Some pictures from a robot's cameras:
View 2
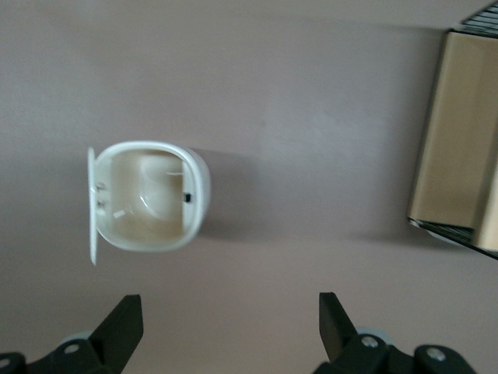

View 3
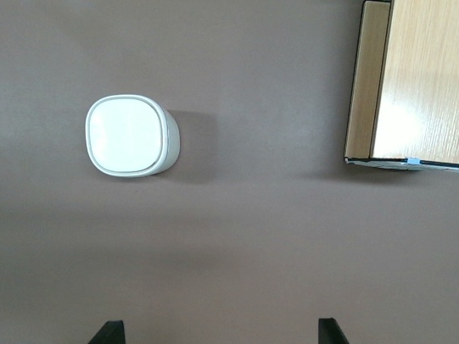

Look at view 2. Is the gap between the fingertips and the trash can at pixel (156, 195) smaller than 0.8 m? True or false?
True
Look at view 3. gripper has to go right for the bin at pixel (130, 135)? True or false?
False
